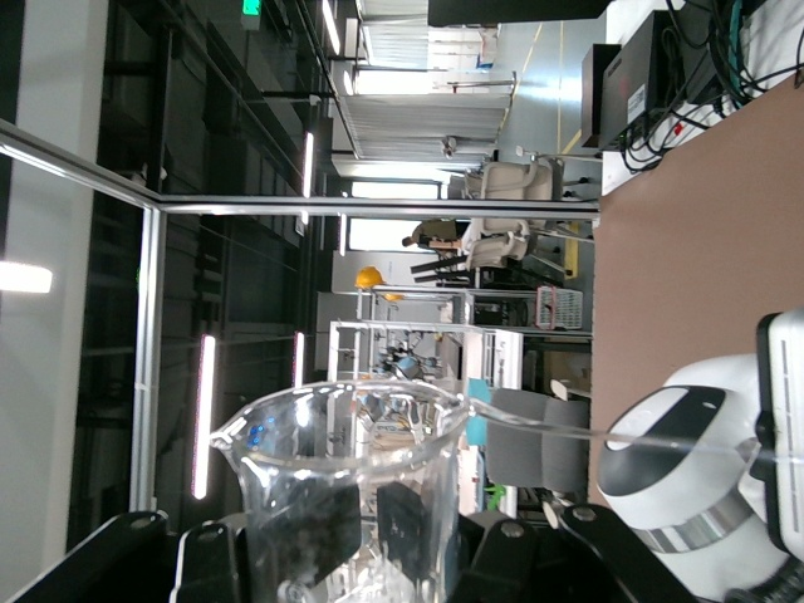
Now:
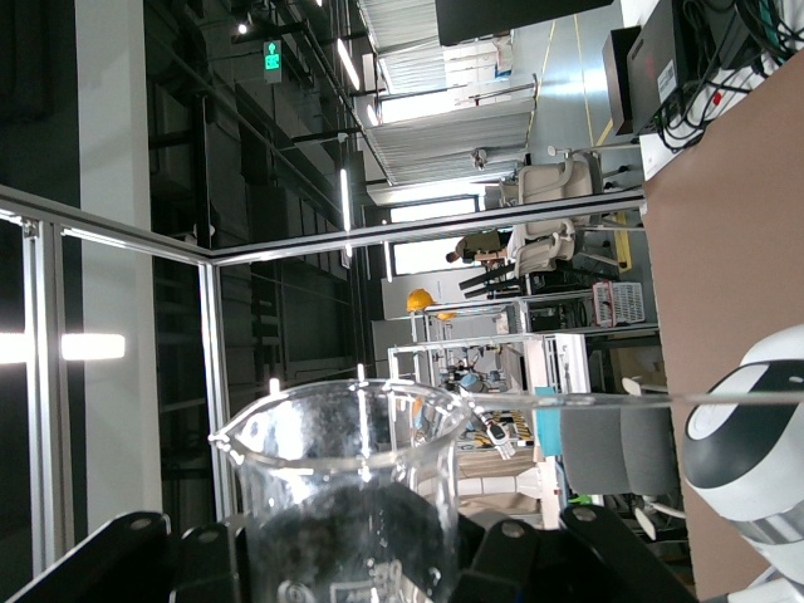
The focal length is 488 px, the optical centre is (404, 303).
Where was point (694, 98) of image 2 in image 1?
[658, 125]
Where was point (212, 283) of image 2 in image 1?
[158, 229]
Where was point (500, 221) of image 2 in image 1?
[460, 212]
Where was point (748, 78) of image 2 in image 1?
[708, 115]
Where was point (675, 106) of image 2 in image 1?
[640, 129]
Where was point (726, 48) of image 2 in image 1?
[694, 83]
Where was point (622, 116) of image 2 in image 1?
[590, 129]
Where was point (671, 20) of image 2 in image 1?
[649, 46]
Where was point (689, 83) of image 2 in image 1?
[655, 109]
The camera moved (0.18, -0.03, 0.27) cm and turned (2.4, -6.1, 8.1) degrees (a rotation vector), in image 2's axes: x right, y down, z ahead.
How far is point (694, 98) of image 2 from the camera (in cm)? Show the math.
Same point in image 1: (658, 125)
Lens distortion: small
Without the rotation = (658, 125) rotated by (-2.4, 6.1, -8.1) degrees = (695, 99)
Shift in x = 695 - 694 = 1 px, too small to triangulate
Estimated depth ~ 84.9 cm
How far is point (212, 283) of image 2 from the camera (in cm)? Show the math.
Same point in image 1: (158, 229)
Lens distortion: small
Without the rotation = (158, 229) rotated by (-2.4, 6.1, -8.1) degrees = (215, 283)
Shift in x = 215 - 212 = 3 px, too small to triangulate
Estimated depth ~ 126.4 cm
